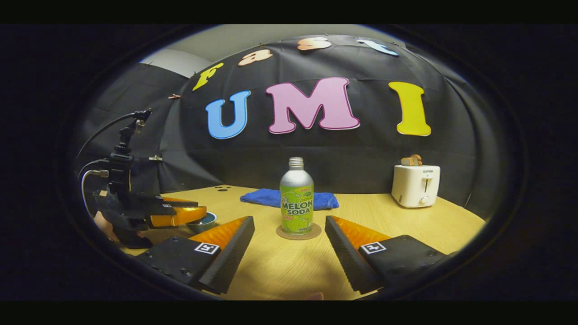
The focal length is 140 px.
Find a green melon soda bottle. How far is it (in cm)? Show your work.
Pixel: (295, 184)
Edges: (280, 195), (313, 195)
Size in pixels = 313 - 280 = 33 px
True size ≈ 6.4 cm
Distance from the camera = focal length * true size / size in pixels = 140 * 6.4 / 33 = 27.2 cm
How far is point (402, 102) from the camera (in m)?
0.414
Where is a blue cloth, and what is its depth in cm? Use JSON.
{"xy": [265, 197], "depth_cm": 55.4}
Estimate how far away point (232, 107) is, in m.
0.638
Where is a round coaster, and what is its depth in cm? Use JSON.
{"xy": [316, 231], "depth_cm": 30.0}
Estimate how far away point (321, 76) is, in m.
0.503
